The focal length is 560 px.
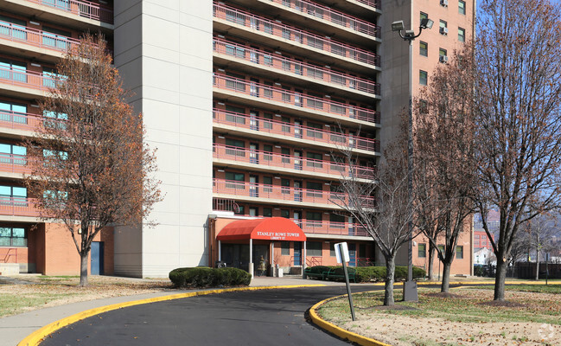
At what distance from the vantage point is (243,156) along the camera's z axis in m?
48.5

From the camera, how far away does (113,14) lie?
141 ft

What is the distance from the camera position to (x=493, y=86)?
22094 mm

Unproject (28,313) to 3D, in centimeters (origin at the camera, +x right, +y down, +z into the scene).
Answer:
(-743, 414, 1658)

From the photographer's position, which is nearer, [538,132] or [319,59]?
[538,132]

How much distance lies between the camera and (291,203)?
50.7 meters

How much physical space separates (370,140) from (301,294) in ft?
108

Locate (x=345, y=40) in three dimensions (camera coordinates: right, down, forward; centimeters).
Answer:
(676, -1384, 5872)

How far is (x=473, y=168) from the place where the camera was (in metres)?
22.2

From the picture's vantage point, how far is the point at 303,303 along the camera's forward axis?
22.5 meters

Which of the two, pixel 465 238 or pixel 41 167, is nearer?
pixel 41 167

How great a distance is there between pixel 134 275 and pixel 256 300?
1864 cm

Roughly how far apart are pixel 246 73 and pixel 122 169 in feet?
78.9

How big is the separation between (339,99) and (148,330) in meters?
46.3

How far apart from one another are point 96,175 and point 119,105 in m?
3.98

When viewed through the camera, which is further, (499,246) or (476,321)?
(499,246)

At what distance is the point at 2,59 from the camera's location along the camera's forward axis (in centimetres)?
3906

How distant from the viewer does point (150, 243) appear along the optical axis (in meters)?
39.2

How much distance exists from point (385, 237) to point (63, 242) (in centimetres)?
2286

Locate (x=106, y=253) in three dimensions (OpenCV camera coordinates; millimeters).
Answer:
(-12806, 5957, 41500)

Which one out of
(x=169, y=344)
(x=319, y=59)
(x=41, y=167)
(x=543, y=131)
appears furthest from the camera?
(x=319, y=59)

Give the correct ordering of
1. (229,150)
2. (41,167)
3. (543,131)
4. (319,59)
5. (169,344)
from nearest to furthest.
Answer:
1. (169,344)
2. (543,131)
3. (41,167)
4. (229,150)
5. (319,59)

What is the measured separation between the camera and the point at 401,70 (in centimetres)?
5703
